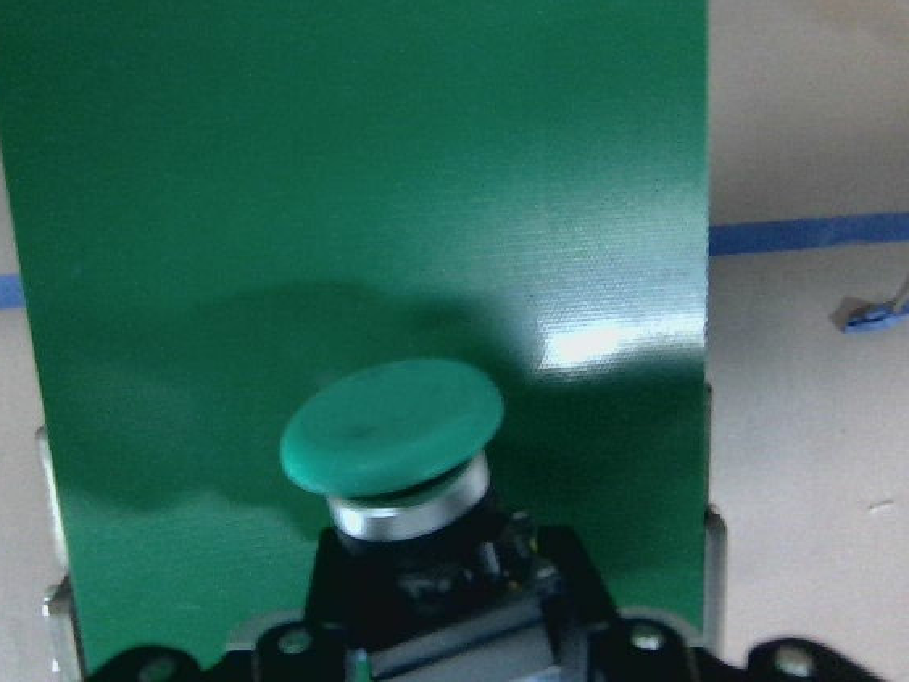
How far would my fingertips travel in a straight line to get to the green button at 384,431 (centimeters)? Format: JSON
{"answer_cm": 4}

